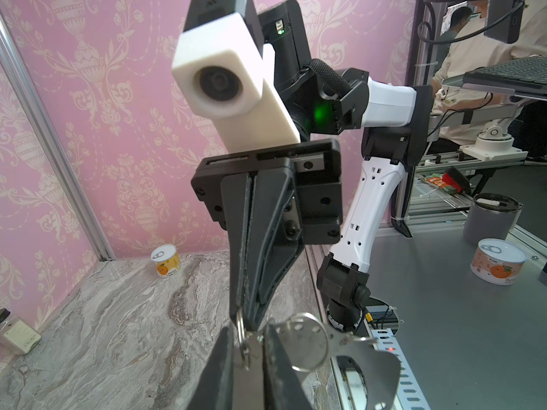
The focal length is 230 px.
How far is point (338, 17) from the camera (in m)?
0.532
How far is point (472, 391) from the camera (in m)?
0.369
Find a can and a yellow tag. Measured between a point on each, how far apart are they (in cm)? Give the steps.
Can: pixel (498, 261), depth ≈ 49.4 cm
Yellow tag: pixel (21, 334), depth ≈ 53.9 cm
Gap across the image ≈ 107.1 cm
Depth gap = 53.9 - 49.4 = 4.5 cm
Straight-line distance = sqrt(gap across the image^2 + depth gap^2) = sqrt(107.1^2 + 4.5^2) = 107.2 cm
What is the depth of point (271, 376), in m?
0.067
